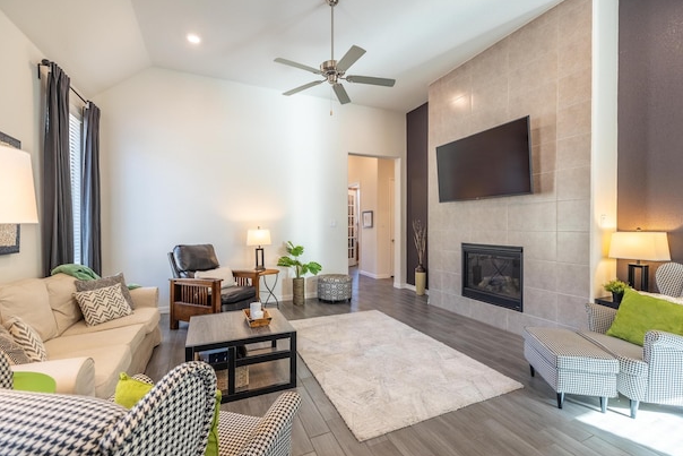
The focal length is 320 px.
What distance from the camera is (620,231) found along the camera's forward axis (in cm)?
295

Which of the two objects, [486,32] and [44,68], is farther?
[486,32]

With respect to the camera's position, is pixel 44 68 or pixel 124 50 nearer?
pixel 44 68

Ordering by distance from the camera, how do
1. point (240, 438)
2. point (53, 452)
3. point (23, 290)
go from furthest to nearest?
point (23, 290), point (240, 438), point (53, 452)

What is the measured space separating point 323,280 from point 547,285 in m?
3.04

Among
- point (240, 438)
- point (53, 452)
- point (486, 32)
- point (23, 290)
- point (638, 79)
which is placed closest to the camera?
point (53, 452)

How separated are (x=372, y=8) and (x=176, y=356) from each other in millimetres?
3867

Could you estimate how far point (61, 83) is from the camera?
296 cm

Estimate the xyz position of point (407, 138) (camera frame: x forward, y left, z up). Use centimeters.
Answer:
(624, -132, 177)

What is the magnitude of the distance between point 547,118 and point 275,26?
307 cm

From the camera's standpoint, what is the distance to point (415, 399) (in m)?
2.21

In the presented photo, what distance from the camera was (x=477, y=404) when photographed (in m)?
2.16

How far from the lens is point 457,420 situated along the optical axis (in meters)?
1.99

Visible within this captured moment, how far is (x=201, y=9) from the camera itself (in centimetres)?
319

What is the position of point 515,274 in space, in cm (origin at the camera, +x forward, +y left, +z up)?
(364, -203, -54)

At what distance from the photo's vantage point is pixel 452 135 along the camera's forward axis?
174 inches

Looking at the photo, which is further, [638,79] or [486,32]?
[486,32]

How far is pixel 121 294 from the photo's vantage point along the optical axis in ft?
9.37

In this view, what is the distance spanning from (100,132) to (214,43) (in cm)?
193

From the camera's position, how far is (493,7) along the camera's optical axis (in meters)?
3.11

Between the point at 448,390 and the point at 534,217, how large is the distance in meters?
2.14

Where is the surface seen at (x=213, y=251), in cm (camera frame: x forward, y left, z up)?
(442, 177, -33)

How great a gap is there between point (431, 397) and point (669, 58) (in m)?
3.43
